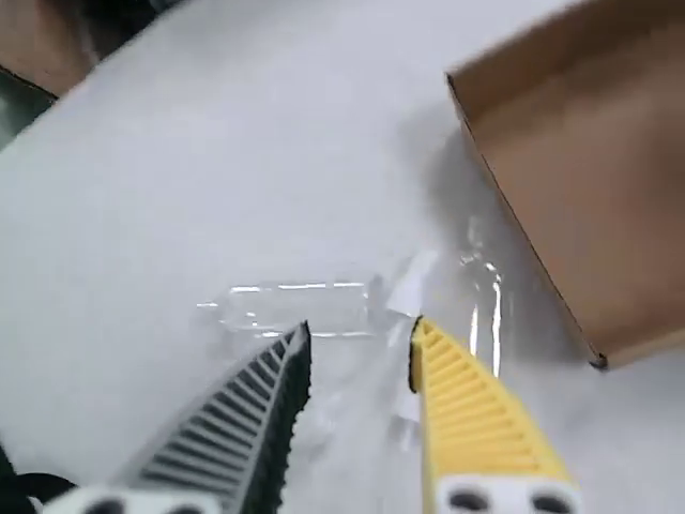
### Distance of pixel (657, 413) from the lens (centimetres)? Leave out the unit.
21.4

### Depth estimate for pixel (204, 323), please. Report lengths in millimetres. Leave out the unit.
320

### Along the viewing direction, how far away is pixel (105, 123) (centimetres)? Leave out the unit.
41.9

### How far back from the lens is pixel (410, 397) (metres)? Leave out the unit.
0.256

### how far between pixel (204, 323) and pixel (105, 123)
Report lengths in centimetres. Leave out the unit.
22.0

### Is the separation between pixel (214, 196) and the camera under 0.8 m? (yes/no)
Yes

